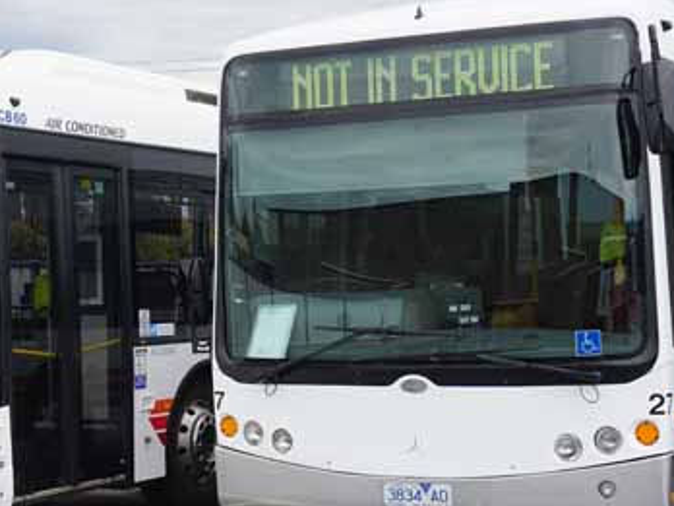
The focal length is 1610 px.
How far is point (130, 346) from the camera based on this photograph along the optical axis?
38.1 feet

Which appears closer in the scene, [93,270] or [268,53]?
[268,53]

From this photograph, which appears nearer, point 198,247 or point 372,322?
point 372,322

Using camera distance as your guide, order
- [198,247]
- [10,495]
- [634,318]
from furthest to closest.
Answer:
[198,247] > [10,495] > [634,318]

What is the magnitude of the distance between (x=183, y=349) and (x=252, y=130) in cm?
342

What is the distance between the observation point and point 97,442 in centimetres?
1123

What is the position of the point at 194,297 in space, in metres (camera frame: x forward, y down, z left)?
(12.12, 0.34, 1.07)

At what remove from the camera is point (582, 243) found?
8.44 metres

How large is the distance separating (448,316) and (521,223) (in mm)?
636

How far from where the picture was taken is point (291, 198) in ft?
29.9

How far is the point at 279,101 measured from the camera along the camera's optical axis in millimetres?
9278

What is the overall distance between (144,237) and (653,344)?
15.6ft

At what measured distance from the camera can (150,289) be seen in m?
11.9

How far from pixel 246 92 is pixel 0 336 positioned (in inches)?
88.3

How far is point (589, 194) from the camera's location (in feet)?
27.7

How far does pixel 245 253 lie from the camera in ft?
30.3

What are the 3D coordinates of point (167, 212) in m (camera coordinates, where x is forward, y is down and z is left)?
(12.27, -0.31, 1.29)

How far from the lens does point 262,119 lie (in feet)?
30.5

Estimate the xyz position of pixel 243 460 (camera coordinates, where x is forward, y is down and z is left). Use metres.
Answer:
(9.16, 1.18, 0.53)

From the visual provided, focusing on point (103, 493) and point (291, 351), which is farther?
point (103, 493)

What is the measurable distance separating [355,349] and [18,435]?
8.68 ft

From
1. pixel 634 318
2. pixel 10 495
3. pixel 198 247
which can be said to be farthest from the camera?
pixel 198 247

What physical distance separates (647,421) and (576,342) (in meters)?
0.54
